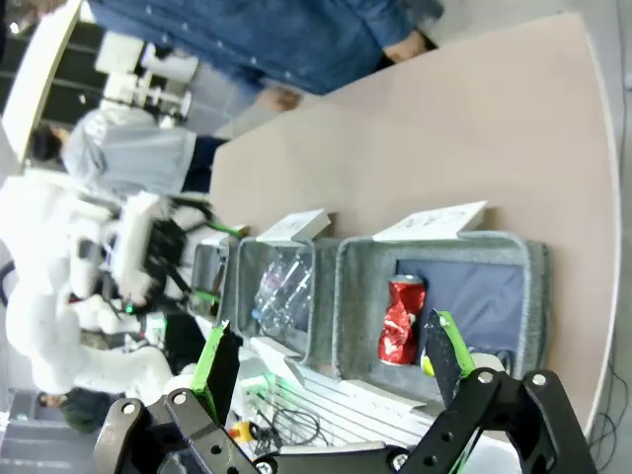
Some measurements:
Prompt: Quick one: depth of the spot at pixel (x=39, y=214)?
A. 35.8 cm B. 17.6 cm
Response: A.

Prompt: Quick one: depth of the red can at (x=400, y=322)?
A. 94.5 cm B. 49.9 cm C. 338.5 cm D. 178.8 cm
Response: B.

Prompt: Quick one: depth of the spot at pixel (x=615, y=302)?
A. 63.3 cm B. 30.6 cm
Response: B.

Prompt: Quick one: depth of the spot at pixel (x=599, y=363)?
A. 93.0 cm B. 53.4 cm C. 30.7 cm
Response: C.

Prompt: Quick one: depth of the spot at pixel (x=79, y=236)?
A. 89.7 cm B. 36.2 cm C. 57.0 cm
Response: B.

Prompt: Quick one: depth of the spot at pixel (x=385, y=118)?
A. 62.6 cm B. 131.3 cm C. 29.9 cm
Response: A.

